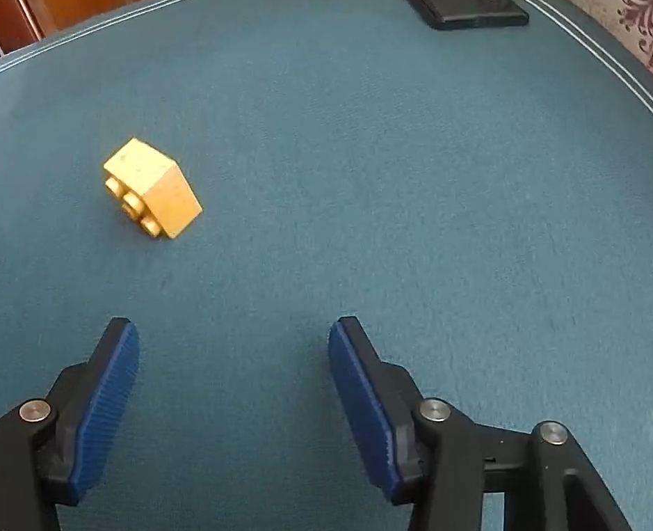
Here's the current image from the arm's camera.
The point at x=71, y=175 closer than the point at x=230, y=76? (yes/no)
Answer: yes
Of the point at x=272, y=138 and the point at x=514, y=192, which has the smaller depth?
Answer: the point at x=514, y=192
Is the point at x=203, y=92 in front of the point at x=300, y=525, as seen from the camera? (yes/no)
Answer: no
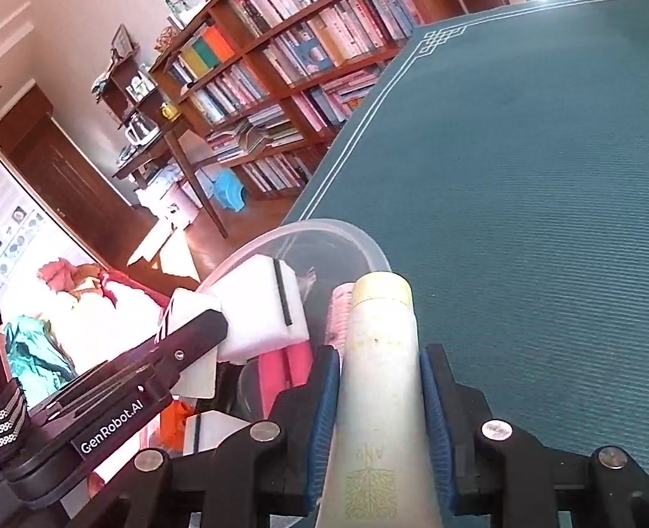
The point at x=277, y=476 closer than the point at x=394, y=14? (yes/no)
Answer: yes
Of the point at x=403, y=9 and the point at x=320, y=19, which has the smaller depth?
Answer: the point at x=403, y=9
Is the point at x=646, y=133 in front of the point at x=336, y=89, as seen from the camera? (yes/no)
Answer: yes
